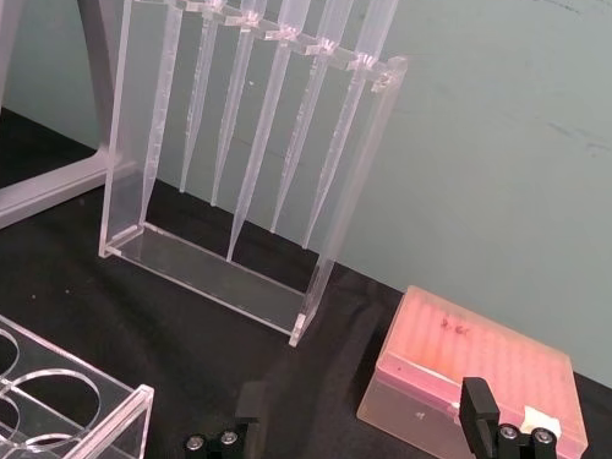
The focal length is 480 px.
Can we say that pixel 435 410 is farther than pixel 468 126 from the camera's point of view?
No

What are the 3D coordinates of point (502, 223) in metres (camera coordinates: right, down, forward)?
(0.269, -0.008, 0.647)

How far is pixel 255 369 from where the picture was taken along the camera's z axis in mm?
298

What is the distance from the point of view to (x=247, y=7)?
263 mm

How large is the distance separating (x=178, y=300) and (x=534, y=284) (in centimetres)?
53.1

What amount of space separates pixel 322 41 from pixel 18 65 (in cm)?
83.8

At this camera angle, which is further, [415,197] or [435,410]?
[415,197]

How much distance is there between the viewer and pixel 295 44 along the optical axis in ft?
0.842

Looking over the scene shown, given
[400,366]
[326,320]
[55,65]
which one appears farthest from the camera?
[55,65]

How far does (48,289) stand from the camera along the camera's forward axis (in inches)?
12.28

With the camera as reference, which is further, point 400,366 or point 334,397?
point 334,397

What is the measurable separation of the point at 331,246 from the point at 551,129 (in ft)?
1.358

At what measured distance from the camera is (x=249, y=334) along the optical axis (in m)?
0.321

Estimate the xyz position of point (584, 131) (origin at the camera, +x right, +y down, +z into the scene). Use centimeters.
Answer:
(33.5, -11.8, 56.3)

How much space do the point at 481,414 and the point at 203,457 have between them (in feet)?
0.264

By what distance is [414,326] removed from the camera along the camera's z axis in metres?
0.288

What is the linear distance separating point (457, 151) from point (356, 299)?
33.7cm

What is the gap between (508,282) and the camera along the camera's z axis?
679 millimetres

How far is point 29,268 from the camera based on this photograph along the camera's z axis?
32.4 centimetres

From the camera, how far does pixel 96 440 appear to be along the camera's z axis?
5.86 inches

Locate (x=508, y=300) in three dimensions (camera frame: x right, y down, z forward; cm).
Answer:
(29.7, 10.4, 69.1)

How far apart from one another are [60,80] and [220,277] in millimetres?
682

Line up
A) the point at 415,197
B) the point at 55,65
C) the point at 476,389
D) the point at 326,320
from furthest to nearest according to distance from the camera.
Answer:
the point at 55,65, the point at 415,197, the point at 326,320, the point at 476,389
